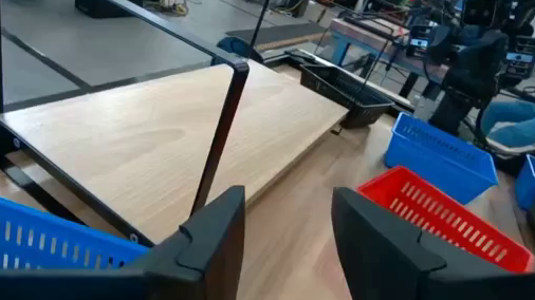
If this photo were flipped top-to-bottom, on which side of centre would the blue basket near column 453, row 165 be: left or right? Right.
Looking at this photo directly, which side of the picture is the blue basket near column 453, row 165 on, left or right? Right.
